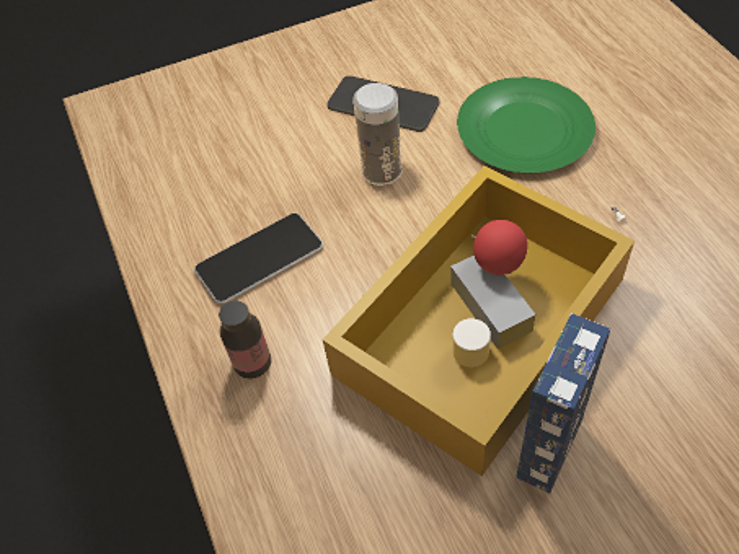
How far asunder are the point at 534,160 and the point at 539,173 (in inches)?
0.72

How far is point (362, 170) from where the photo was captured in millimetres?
1036

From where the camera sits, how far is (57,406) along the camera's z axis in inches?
67.55

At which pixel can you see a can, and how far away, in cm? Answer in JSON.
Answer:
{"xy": [379, 134], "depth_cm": 96.4}

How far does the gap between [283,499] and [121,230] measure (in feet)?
1.40

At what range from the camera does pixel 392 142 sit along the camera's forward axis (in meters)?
0.98

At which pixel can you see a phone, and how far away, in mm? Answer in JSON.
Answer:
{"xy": [258, 258], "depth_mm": 978}

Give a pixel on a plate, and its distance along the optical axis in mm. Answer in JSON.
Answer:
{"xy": [526, 124], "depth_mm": 1087}

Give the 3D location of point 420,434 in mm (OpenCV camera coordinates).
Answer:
(53, 164, 832)

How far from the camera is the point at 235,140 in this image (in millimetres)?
1113

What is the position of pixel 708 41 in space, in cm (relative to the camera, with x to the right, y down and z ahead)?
(50.9, -35.4, 116.9)

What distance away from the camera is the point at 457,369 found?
873mm

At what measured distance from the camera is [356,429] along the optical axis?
843 millimetres

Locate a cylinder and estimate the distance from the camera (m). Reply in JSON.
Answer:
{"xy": [470, 342], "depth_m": 0.848}

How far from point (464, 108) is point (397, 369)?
1.358ft

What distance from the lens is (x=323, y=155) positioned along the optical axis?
108.5cm

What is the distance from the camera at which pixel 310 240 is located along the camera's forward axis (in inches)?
38.92

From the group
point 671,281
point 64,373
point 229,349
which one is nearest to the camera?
point 229,349

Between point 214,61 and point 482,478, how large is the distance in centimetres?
75.8

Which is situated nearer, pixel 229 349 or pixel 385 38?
pixel 229 349

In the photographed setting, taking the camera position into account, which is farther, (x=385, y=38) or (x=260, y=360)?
(x=385, y=38)
